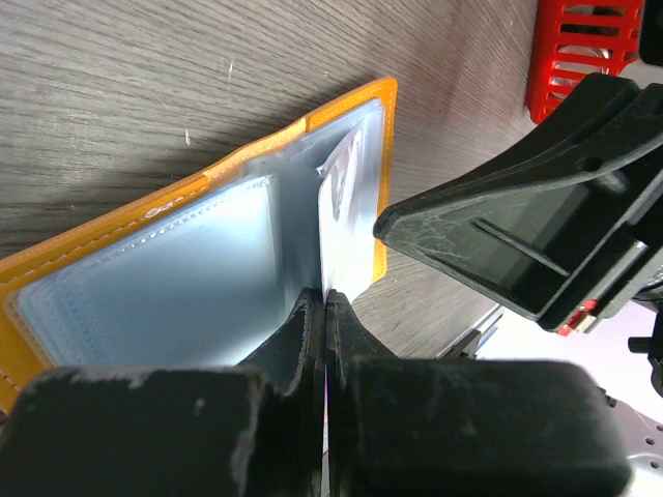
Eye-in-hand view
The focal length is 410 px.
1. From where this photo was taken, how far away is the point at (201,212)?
108 mm.
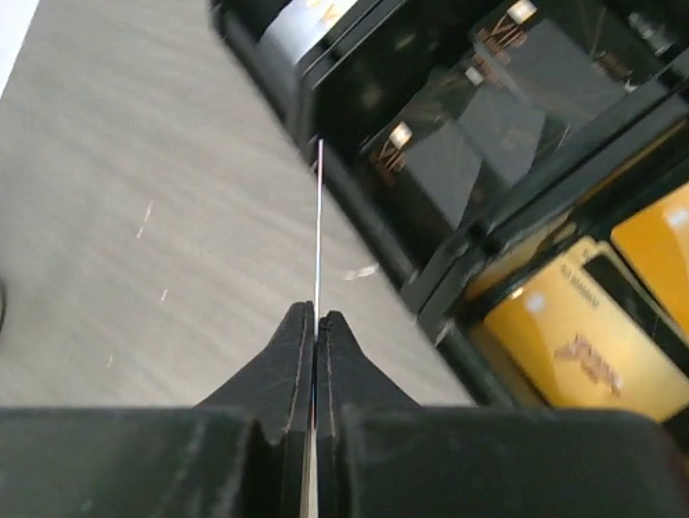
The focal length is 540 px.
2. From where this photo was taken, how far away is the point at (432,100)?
300 mm.
